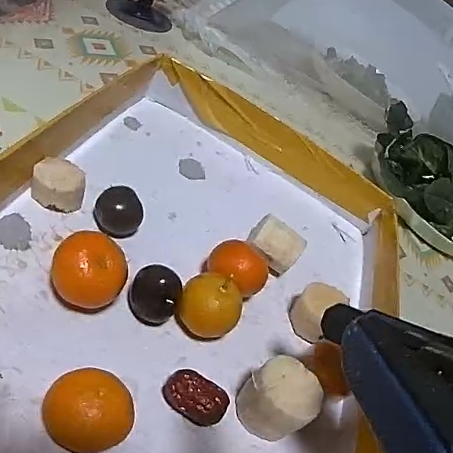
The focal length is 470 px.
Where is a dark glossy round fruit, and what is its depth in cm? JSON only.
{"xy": [157, 289], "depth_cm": 22.1}
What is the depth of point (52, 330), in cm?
20.6
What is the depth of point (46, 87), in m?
0.35
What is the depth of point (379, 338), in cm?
9.5
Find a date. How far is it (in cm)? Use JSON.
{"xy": [195, 396], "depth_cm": 19.3}
